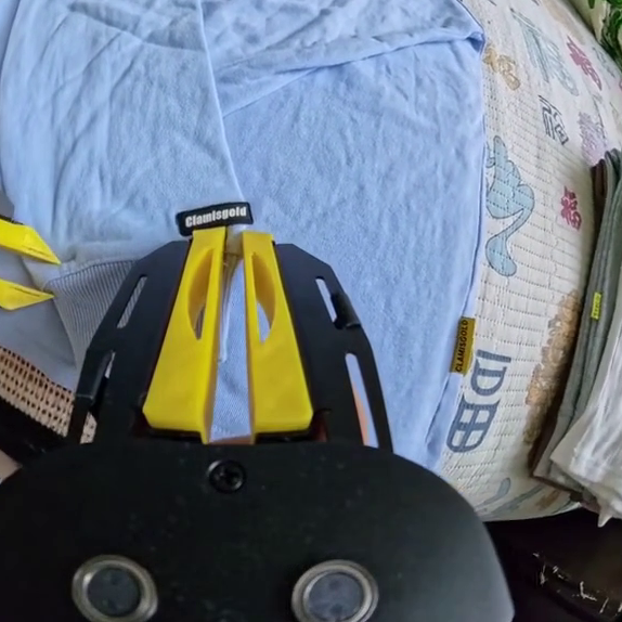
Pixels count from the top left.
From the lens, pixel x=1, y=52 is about 18.1 cm away.
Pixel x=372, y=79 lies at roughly 33.9 cm from the camera.
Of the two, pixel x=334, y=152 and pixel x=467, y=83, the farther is pixel x=467, y=83.
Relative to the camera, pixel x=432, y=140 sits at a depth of 36.3 cm.
